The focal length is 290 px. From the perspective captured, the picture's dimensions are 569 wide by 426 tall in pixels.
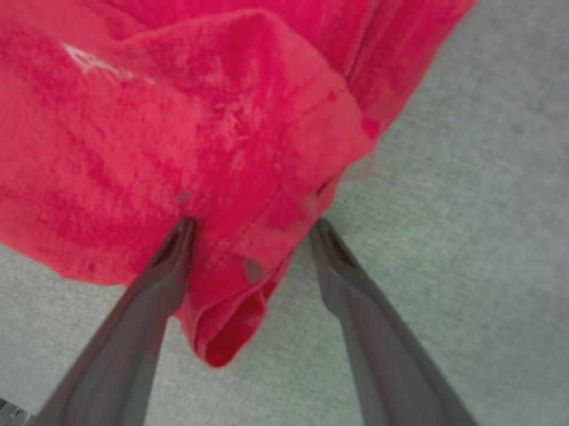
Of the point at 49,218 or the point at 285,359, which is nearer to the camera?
the point at 49,218

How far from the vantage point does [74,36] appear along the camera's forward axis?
0.072m

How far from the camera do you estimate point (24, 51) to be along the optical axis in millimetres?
75

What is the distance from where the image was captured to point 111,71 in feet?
0.251

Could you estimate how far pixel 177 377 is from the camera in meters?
0.118

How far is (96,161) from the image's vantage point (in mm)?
85

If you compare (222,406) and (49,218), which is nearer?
(49,218)

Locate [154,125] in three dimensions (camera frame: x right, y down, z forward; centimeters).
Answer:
(-3.8, -2.6, 8.1)

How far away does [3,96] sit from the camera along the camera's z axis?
79 mm

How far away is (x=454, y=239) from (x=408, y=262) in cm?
1.5

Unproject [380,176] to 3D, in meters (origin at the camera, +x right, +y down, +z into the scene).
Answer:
(0.028, -0.011, 0.088)

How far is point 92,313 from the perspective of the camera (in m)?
0.107

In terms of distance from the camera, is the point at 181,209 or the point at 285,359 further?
the point at 285,359

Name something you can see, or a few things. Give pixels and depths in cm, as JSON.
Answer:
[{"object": "garment", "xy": [137, 131], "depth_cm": 8.2}]

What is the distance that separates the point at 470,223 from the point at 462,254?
1.0 centimetres

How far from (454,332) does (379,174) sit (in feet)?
0.212

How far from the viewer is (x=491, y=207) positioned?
0.303 ft

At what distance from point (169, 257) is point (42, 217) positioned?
0.054 m
